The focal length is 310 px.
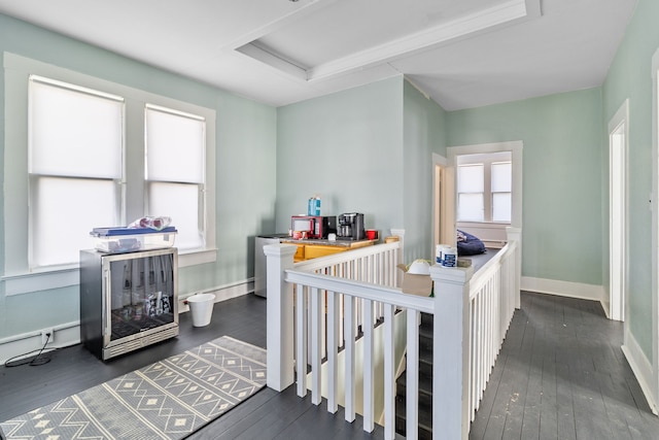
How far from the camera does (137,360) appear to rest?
8.02 feet

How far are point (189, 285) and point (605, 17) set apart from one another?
15.6 feet

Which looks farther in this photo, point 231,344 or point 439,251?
point 231,344

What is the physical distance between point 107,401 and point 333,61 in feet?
11.8

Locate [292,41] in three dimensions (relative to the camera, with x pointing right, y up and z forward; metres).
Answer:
(-0.36, 1.75, 3.03)

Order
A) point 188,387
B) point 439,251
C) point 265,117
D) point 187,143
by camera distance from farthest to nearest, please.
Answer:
point 265,117, point 187,143, point 188,387, point 439,251

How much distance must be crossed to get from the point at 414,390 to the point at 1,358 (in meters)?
3.07

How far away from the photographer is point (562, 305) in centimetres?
383

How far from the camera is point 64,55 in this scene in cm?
269

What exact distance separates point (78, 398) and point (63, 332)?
1052mm

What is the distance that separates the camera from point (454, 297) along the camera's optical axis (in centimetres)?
136

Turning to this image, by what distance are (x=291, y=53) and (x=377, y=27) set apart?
984 millimetres

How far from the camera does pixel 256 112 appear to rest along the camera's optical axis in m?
4.44

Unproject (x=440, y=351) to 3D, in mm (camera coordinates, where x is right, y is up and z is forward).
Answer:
(510, -607, 1420)

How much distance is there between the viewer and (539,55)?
3.15 m

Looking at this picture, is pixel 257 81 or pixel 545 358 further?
pixel 257 81

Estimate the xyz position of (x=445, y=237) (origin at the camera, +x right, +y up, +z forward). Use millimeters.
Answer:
(1931, -292, 5137)

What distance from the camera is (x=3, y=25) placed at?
2383 millimetres

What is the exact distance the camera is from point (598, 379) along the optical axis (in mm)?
2223

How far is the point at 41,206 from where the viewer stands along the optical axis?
2.60 metres

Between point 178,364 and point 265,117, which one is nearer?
point 178,364

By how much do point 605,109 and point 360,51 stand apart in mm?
3080

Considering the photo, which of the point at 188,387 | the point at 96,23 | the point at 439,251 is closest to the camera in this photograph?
the point at 439,251
